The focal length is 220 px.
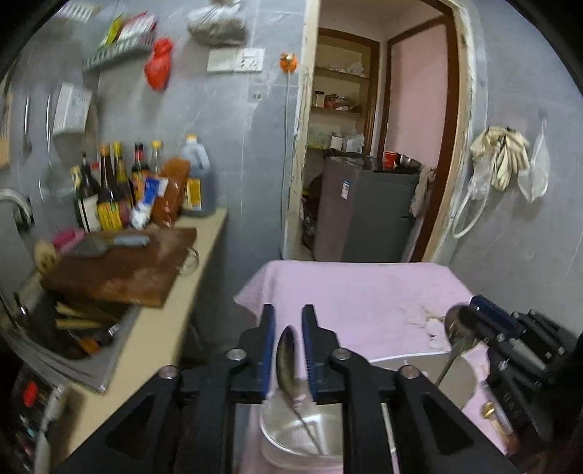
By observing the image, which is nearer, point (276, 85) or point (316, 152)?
point (276, 85)

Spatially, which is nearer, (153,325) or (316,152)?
(153,325)

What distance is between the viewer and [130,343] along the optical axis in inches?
9.91

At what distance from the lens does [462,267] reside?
0.85 meters

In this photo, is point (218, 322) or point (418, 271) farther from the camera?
point (218, 322)

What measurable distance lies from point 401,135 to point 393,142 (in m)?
0.13

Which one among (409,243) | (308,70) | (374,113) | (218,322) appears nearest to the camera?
(308,70)

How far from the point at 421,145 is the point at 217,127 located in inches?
49.68

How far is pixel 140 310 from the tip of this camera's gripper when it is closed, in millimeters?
306

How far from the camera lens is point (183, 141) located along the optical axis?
0.59 metres

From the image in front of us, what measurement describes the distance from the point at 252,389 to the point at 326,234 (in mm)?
1498

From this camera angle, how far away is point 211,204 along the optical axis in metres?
0.66

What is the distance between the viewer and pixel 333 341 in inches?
3.48

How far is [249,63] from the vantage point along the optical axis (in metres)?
0.49

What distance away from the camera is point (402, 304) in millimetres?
398

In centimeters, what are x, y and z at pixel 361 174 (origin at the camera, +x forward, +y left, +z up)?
(106.5, -37.9, 41.2)

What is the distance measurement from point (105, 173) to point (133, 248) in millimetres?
274

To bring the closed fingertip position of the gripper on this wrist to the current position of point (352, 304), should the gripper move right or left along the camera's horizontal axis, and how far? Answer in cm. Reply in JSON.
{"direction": "right", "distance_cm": 11.6}

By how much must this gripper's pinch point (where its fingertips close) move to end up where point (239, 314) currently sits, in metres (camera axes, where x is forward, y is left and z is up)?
(0.858, 0.220, -0.241)

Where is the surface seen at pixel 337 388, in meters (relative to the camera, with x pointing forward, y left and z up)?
(0.065, -0.017, -0.045)

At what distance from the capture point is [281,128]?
0.62 m

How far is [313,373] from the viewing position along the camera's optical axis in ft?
0.24

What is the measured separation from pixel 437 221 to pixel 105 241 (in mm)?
1257

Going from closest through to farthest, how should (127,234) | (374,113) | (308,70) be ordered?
(127,234) < (308,70) < (374,113)

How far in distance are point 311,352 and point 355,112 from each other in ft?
7.15

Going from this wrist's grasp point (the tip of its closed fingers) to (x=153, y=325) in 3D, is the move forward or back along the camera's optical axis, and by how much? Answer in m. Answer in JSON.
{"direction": "forward", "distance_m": 0.161}

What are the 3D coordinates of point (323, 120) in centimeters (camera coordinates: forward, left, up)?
(177.1, -31.7, 121.5)
